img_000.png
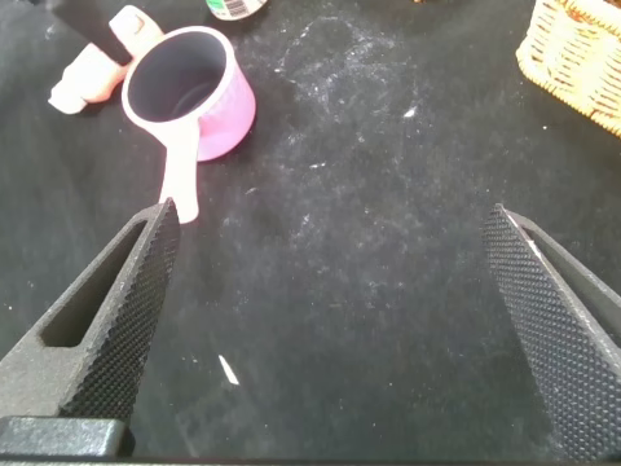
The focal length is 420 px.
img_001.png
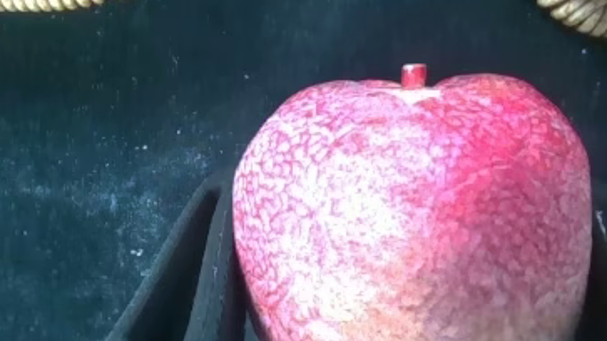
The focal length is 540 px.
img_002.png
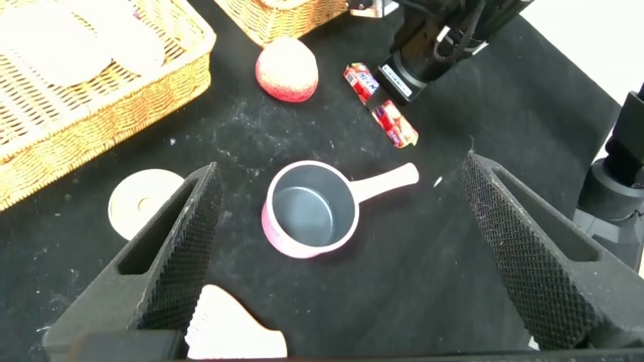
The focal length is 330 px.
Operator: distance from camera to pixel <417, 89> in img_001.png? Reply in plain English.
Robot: Pixel <417, 89> in img_001.png sits about 0.093 m away.
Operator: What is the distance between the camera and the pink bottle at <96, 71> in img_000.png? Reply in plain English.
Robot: About 0.370 m.
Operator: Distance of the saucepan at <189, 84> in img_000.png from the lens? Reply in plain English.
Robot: About 0.353 m.
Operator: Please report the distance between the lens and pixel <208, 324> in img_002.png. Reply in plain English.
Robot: I'd say 0.257 m.
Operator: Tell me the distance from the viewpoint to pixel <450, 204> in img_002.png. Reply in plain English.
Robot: It's 0.415 m away.
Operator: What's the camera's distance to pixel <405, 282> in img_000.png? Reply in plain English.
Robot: Pixel <405, 282> in img_000.png sits about 0.251 m away.
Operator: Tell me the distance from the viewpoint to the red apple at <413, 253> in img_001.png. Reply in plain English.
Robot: It's roughly 0.077 m from the lens.
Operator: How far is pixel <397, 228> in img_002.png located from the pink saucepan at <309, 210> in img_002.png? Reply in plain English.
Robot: Just about 0.108 m.
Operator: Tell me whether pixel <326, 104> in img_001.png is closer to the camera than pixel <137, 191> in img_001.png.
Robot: yes
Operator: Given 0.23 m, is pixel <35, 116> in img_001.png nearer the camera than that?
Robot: yes
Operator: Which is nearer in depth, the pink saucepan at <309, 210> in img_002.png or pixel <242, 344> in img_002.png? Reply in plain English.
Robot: Pixel <242, 344> in img_002.png is nearer.
